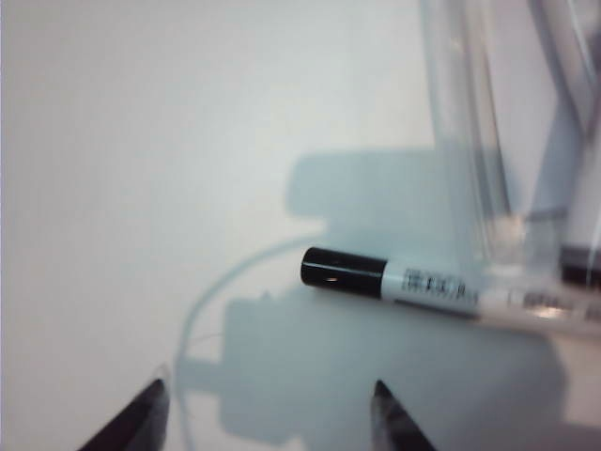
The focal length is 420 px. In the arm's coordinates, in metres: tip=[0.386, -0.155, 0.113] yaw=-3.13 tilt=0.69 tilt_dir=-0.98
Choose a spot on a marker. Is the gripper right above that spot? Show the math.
Marker: at (562, 309)
Going straight down, the gripper lands at: (364, 337)
Offset right in the picture ≈ 0.064 m
Offset up in the picture ≈ 0.015 m
Picture right, in the arm's axes = (cos(yaw), sin(yaw)) = (cos(-3.13), sin(-3.13)) = (-1.000, -0.012)
Picture up, in the arm's axes = (-sin(yaw), cos(yaw)) = (0.012, -1.000)
Move = offset right * picture right + offset up * picture up = 0.064 * (-1.000, -0.012) + 0.015 * (0.012, -1.000) = (-0.064, -0.016) m
Goal = tip + move = (0.386, -0.155) + (-0.064, -0.016) = (0.322, -0.171) m
Distance to move = sqrt((-0.064)^2 + (-0.016)^2) = 0.066 m
Lined up (within 0.02 m)? 0.066 >= 0.02, so no
